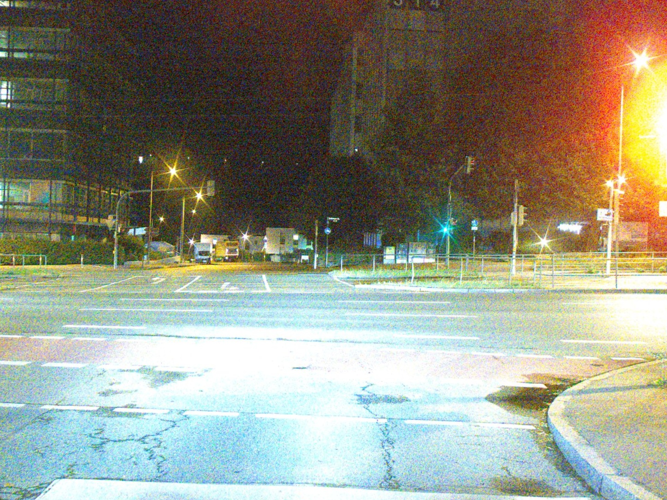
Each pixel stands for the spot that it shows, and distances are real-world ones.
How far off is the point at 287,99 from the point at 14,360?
19.3m

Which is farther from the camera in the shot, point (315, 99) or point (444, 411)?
point (315, 99)

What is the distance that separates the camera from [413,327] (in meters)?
14.5

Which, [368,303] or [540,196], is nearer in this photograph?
[368,303]

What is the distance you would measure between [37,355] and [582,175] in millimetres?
46298

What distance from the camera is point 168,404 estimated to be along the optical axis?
7129 millimetres

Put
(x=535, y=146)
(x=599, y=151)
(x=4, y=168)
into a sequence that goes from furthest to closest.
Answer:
(x=4, y=168)
(x=535, y=146)
(x=599, y=151)

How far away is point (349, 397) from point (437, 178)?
4436 cm

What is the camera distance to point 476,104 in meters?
54.5

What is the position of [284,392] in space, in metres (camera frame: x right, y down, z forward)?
(-0.53, 1.45, 7.94)

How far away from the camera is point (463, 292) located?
22800 mm

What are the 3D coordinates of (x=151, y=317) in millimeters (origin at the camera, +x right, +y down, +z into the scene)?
(-3791, 1348, 15335)

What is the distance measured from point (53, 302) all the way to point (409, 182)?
3554cm

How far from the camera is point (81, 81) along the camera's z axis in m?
58.9

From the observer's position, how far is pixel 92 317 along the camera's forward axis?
1502 cm

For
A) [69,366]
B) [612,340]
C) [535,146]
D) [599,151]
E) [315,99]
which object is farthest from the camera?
[535,146]

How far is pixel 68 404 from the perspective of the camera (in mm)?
7036

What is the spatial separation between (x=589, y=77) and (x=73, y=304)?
4134cm

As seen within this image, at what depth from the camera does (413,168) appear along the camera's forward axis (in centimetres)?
5281

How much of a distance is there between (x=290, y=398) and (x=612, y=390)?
11.8 ft

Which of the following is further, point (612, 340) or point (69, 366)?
point (612, 340)

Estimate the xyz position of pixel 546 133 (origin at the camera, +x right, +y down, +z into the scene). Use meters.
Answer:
(15.05, -7.85, 52.87)

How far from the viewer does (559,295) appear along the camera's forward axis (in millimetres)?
22000
